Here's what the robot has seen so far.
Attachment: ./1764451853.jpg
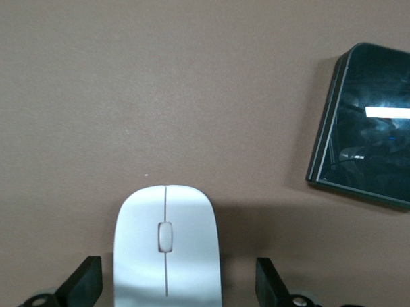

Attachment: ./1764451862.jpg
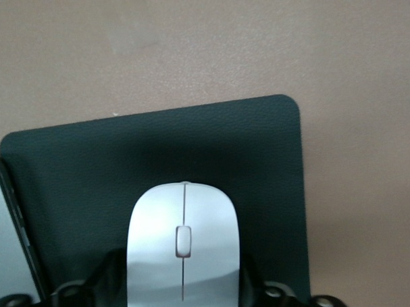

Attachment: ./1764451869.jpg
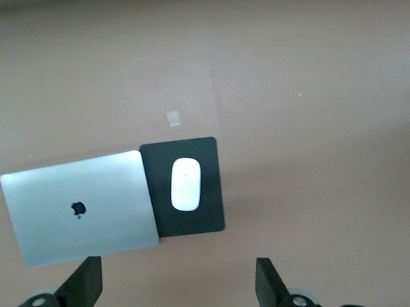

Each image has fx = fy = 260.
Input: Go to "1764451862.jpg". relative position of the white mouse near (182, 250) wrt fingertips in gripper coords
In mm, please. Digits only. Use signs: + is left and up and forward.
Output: (-4, +24, -36)
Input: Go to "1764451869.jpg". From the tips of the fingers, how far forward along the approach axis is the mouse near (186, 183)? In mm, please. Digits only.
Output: 387
